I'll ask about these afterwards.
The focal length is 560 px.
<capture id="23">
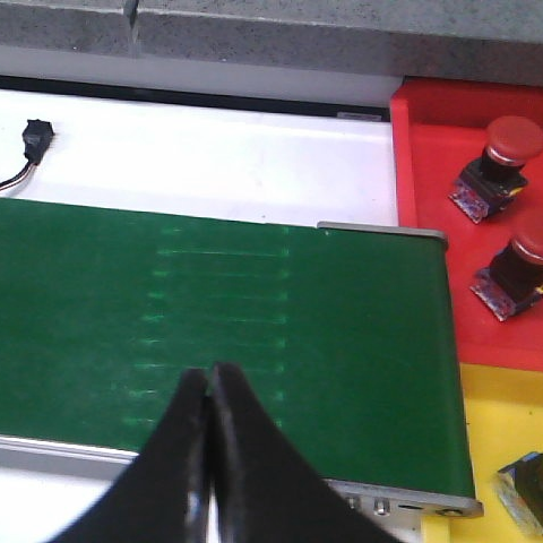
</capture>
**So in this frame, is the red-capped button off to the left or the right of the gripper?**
right

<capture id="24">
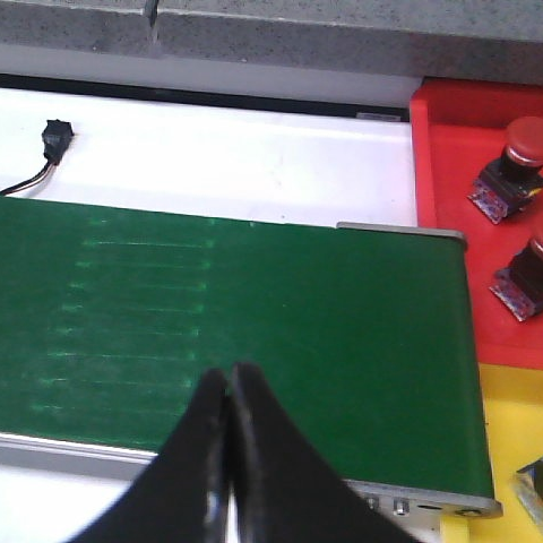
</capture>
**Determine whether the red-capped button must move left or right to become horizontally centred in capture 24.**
left

